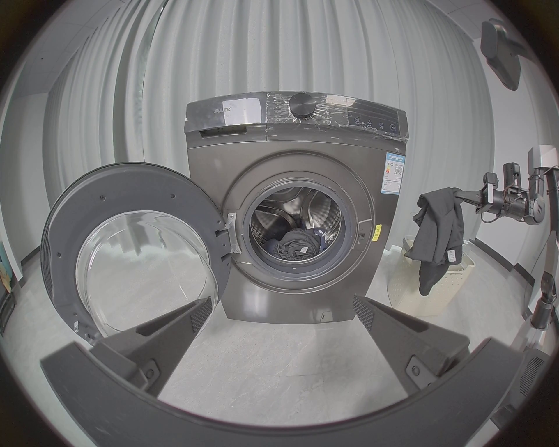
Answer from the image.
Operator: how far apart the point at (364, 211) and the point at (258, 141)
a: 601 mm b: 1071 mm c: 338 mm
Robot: c
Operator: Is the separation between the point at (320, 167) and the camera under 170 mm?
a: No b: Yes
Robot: a
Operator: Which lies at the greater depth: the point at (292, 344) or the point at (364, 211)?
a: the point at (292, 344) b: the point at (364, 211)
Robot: a
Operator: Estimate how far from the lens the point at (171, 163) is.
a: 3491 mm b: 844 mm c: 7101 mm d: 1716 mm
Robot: b
